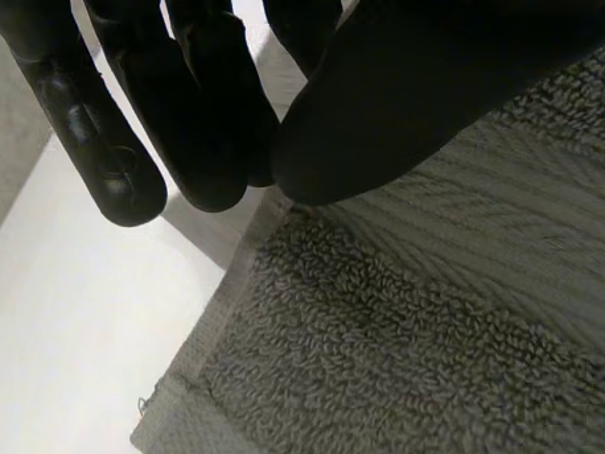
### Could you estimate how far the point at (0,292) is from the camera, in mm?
Its depth is about 540 mm.

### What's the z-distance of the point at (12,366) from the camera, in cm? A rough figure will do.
Roughly 45 cm from the viewpoint.

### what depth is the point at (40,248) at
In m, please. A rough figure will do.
It's about 0.51 m away.

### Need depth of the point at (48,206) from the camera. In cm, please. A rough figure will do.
Close to 55 cm.

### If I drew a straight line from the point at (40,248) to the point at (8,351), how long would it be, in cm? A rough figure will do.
It comes to 10 cm.

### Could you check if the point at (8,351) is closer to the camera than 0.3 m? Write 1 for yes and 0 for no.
0

